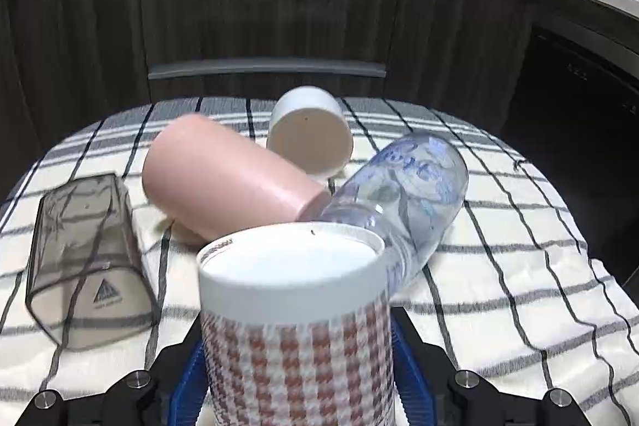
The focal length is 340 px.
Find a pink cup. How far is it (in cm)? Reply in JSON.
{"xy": [206, 175], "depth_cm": 18.4}
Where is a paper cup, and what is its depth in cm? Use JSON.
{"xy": [295, 298], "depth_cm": 7.3}
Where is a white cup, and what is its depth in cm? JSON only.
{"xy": [310, 133], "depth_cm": 25.2}
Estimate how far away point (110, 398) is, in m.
0.065
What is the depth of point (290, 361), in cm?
7.3
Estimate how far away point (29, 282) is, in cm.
12.1
